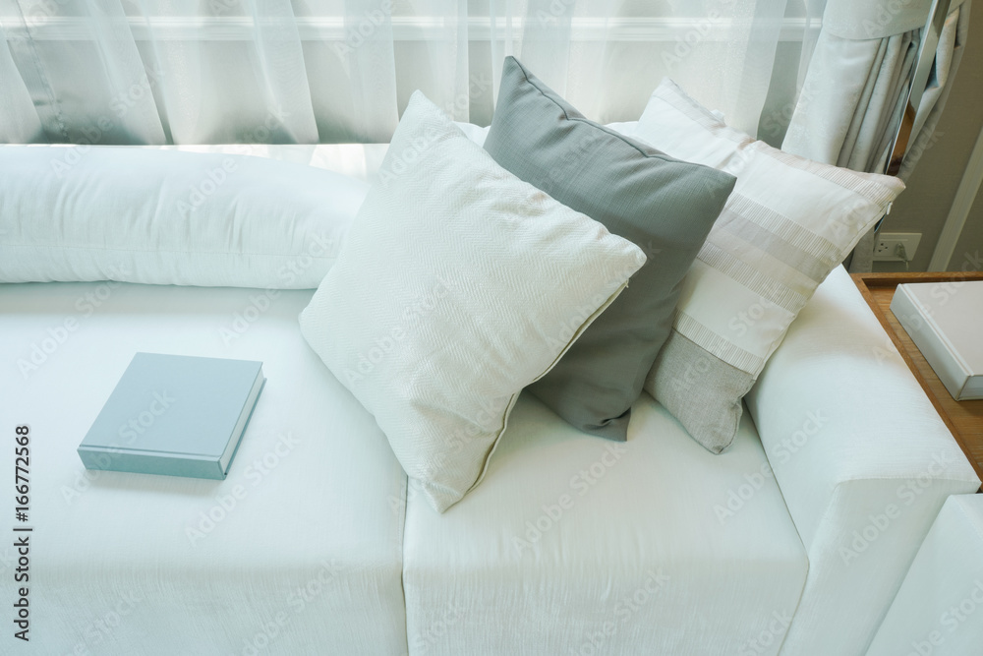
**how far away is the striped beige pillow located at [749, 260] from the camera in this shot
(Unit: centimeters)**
138.2 centimeters

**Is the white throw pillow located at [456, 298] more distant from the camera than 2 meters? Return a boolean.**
false

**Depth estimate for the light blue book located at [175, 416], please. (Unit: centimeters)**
140.2 centimeters

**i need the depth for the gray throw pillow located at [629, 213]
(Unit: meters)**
1.347 meters

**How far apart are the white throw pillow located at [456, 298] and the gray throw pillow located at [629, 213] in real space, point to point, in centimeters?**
25.8 centimeters

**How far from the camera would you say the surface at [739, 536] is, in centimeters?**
131.6 centimeters

